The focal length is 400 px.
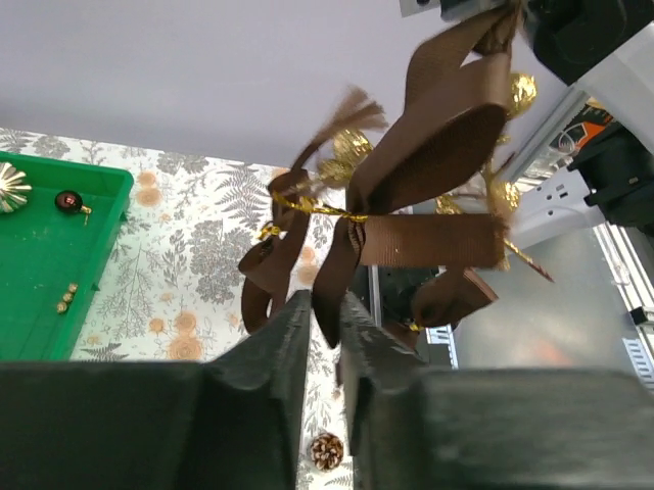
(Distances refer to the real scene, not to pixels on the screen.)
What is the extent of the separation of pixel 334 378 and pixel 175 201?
39.5 centimetres

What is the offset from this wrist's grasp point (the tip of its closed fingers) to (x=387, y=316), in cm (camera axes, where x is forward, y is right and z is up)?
(48.5, 9.6, -8.9)

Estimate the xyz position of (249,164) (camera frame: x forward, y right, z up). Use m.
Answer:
(0.758, -0.150, 0.160)

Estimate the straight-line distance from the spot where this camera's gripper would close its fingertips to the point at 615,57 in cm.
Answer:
25.9

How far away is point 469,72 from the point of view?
0.347 ft

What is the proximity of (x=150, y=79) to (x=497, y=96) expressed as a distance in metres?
0.701

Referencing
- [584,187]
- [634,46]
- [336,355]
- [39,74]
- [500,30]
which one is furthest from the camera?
[39,74]

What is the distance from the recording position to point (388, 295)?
2.098ft

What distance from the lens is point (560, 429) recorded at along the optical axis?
0.100ft

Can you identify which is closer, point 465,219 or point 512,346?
point 465,219

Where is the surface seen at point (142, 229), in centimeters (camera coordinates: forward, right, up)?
(63.9, -29.9, 3.2)

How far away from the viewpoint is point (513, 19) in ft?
0.385

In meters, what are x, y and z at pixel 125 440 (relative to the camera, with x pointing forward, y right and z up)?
(0.030, -0.015, -0.015)

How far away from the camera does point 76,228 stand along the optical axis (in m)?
0.611

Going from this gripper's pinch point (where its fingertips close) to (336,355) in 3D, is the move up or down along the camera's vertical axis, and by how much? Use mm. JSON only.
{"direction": "down", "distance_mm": 139}

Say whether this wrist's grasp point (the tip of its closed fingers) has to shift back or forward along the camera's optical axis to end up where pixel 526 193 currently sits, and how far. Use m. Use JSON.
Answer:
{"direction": "forward", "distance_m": 0.312}

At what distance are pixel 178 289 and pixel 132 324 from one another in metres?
0.079

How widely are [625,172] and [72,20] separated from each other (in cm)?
74.8

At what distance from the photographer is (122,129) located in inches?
29.37

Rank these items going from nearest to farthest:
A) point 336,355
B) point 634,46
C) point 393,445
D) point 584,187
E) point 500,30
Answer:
point 393,445, point 500,30, point 634,46, point 584,187, point 336,355

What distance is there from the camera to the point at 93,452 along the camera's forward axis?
2.9cm

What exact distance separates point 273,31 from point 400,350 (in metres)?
0.627

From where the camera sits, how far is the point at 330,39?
0.608 metres

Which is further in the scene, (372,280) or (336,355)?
(372,280)

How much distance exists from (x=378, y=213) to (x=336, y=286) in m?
0.029

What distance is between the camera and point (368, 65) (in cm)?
64.5

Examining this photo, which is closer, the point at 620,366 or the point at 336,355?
the point at 336,355
